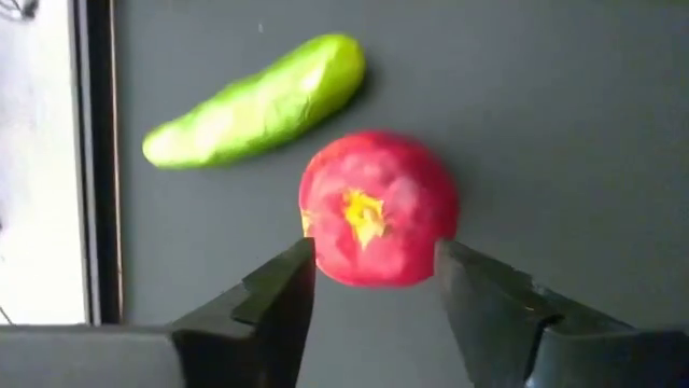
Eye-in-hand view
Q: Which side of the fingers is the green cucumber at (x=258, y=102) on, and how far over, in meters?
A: Left: 0.060 meters
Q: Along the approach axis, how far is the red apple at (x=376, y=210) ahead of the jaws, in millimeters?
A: Approximately 37 millimeters
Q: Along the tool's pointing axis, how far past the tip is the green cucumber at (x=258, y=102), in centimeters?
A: Approximately 10.6 centimeters
